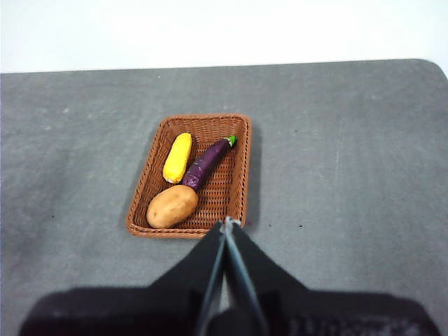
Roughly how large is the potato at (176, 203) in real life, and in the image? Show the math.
Physical size ≈ 8.9 cm
Opposite edges: (147, 220), (195, 193)
Size in pixels = sqrt((195 - 147)^2 + (220 - 193)^2) = 55 px
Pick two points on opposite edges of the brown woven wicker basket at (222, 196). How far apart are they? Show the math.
Physical size ≈ 19.3 cm
Opposite edges: (142, 172), (248, 179)
Size in pixels = sqrt((248 - 142)^2 + (179 - 172)^2) = 106 px
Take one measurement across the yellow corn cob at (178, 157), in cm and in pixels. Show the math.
Physical size ≈ 3.6 cm
Opposite edges: (169, 154), (187, 160)
Size in pixels = sqrt((187 - 169)^2 + (160 - 154)^2) = 19 px
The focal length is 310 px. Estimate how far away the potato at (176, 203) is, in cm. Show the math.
Depth = focal length * physical size / size in pixels = 310 * 8.9 / 55 = 50.2 cm
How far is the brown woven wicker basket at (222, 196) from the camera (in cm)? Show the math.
Depth = focal length * physical size / size in pixels = 310 * 19.3 / 106 = 56.4 cm
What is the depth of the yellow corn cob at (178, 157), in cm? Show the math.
Depth = focal length * physical size / size in pixels = 310 * 3.6 / 19 = 58.7 cm
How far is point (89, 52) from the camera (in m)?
0.885
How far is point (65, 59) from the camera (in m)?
0.908
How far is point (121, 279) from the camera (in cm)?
50.3
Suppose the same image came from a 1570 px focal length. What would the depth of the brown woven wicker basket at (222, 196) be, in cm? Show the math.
Depth = focal length * physical size / size in pixels = 1570 * 19.3 / 106 = 285.9 cm
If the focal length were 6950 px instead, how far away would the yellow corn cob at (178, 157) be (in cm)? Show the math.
Depth = focal length * physical size / size in pixels = 6950 * 3.6 / 19 = 1316.8 cm
